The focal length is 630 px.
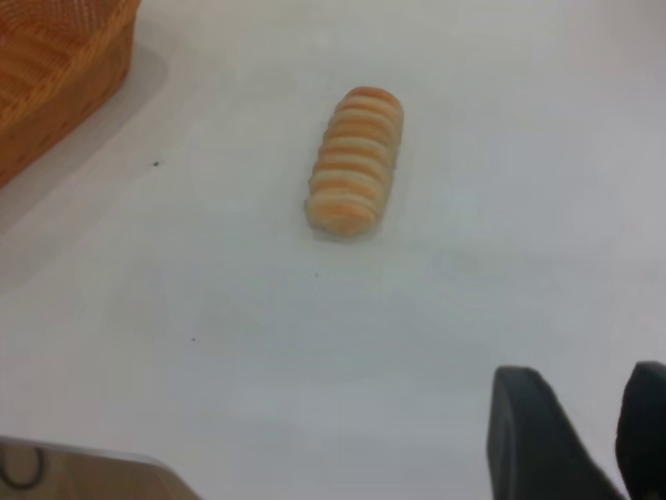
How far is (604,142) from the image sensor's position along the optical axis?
1.849ft

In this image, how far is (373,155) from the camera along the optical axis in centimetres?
50.7

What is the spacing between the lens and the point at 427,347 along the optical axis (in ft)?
1.516

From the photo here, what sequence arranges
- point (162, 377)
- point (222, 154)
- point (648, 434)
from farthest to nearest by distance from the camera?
point (222, 154), point (162, 377), point (648, 434)

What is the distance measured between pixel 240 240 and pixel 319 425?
0.165 meters

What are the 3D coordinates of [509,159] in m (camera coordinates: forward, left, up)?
(0.554, -0.159, 0.083)

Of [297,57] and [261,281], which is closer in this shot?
[261,281]

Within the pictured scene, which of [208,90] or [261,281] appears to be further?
[208,90]

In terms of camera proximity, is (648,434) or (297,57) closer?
(648,434)

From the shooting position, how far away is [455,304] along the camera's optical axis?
1.576 ft

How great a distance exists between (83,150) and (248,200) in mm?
158

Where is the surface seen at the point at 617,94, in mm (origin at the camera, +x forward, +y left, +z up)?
(595, -270, 150)

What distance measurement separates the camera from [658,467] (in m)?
0.116

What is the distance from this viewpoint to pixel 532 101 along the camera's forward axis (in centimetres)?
59.1

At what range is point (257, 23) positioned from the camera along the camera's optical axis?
0.651m

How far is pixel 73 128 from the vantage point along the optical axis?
56.6cm

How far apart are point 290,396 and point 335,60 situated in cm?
34.2

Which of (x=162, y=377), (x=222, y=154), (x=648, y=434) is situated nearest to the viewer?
(x=648, y=434)

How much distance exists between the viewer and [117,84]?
584 millimetres

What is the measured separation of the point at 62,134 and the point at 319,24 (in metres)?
0.275

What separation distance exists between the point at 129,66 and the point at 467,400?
0.420 meters

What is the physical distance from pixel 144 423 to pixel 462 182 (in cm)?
31.7

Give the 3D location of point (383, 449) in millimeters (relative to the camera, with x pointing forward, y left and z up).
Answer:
(423, -37, -129)
